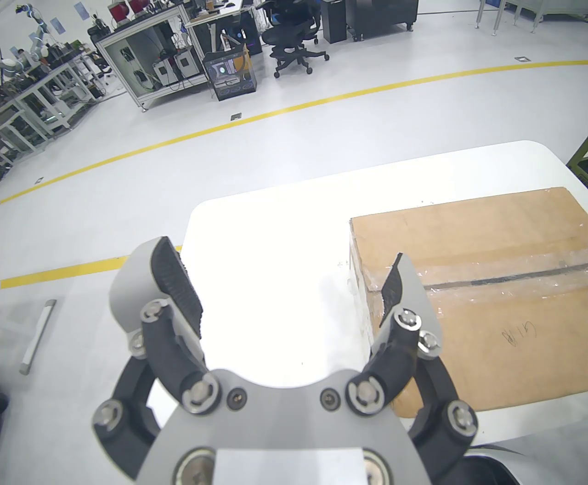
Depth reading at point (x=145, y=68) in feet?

8.5 feet

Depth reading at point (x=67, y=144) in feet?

9.7 feet

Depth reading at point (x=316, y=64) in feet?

8.3 feet

